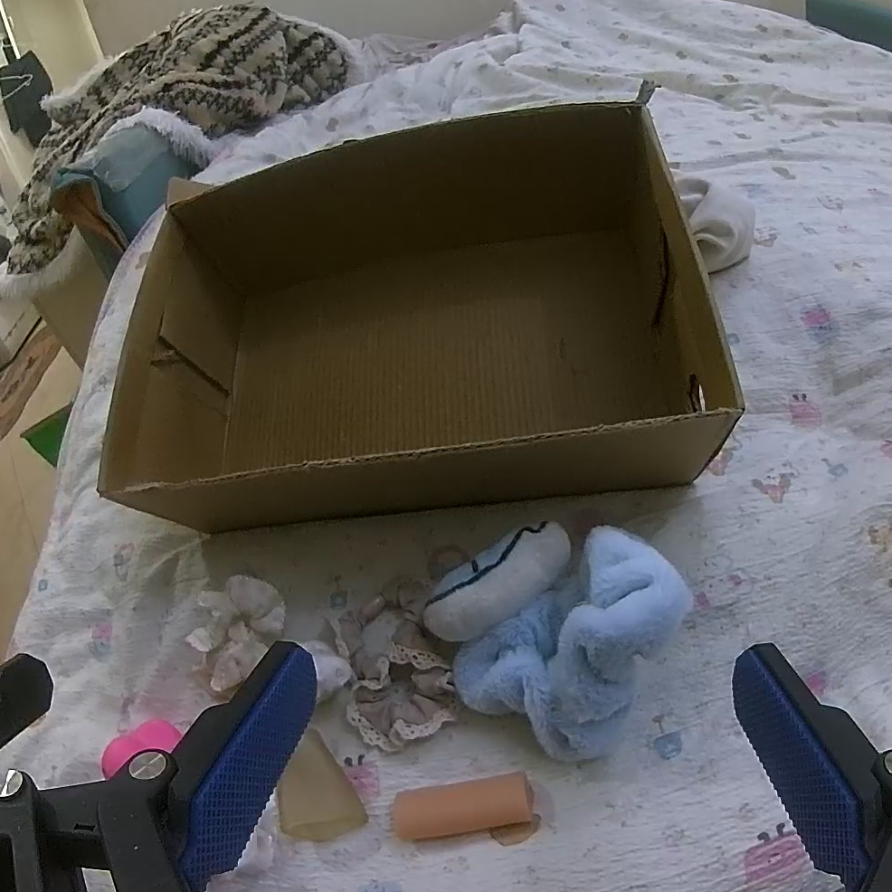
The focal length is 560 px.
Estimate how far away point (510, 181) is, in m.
0.284
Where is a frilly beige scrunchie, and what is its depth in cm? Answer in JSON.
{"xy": [397, 686], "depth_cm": 21.7}
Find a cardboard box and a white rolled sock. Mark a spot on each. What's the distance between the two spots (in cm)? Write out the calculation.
Cardboard box: at (388, 469), depth ≈ 20.7 cm
White rolled sock: at (501, 582), depth ≈ 20.5 cm
Difference across the image ≈ 6.0 cm
Depth difference = 20.7 - 20.5 = 0.2 cm
Straight-line distance = sqrt(difference across the image^2 + depth difference^2) = sqrt(6.0^2 + 0.2^2) = 6.0 cm
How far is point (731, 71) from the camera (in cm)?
79.9
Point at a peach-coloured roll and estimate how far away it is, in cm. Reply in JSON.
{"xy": [462, 805], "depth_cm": 17.9}
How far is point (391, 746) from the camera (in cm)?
21.0
